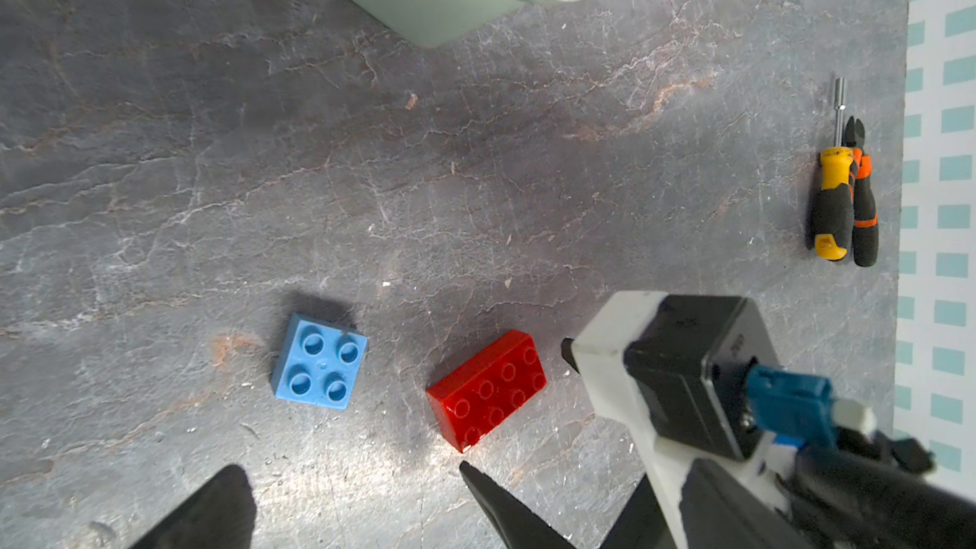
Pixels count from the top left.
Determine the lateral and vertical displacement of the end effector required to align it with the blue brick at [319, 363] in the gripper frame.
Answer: Left by 6.2 centimeters / down by 4.2 centimeters
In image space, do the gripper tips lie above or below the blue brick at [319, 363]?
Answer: Below
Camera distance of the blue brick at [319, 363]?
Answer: Around 19.3 centimeters
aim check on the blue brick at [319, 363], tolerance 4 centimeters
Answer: No
